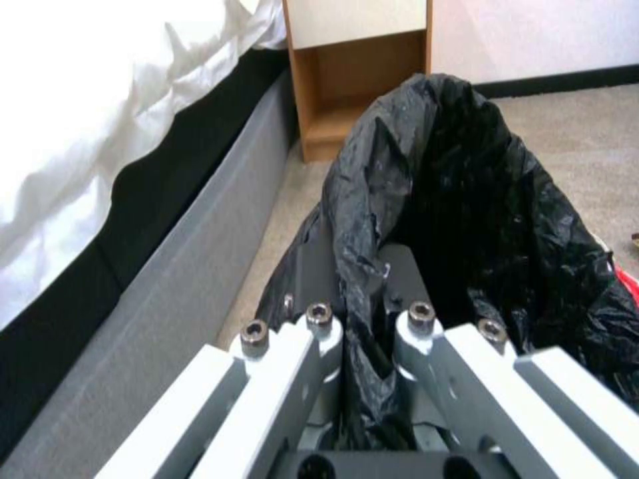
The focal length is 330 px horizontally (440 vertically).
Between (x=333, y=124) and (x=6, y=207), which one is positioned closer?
(x=6, y=207)

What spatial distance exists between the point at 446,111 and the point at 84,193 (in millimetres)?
349

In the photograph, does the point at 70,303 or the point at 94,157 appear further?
the point at 70,303

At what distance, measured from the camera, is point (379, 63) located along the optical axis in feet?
3.89

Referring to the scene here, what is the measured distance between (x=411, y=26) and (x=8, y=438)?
95.6 cm

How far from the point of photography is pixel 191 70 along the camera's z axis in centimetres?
52.5

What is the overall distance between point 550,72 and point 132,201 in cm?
130.6

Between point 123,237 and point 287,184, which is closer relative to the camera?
point 123,237

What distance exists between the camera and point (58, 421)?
14.11 inches

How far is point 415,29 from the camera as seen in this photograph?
851mm

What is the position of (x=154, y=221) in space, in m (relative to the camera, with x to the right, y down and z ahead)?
(-0.271, -0.019, 0.527)

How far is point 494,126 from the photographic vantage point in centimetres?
18.9

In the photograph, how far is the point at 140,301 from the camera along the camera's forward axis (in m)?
0.47

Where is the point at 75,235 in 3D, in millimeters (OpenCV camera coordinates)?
(-247, -2, 323)

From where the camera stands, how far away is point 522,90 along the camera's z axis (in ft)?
3.77

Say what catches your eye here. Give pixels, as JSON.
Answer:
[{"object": "bag", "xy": [466, 200]}]

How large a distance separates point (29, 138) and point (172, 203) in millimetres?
300

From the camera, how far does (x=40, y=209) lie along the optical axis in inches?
11.31
